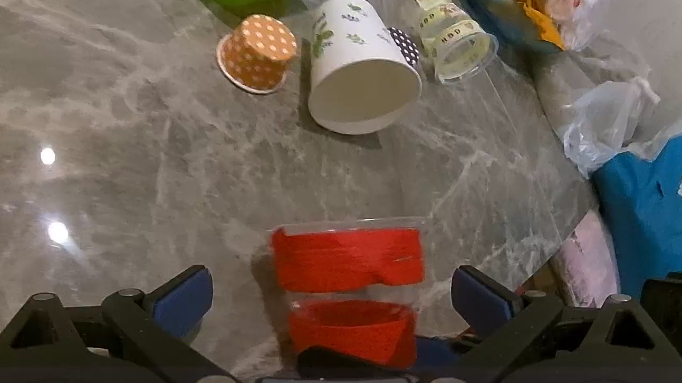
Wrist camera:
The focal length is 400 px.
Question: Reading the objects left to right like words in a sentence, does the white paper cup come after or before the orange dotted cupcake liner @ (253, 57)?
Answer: After.

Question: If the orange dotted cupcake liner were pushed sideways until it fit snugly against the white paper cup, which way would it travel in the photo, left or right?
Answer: Right.

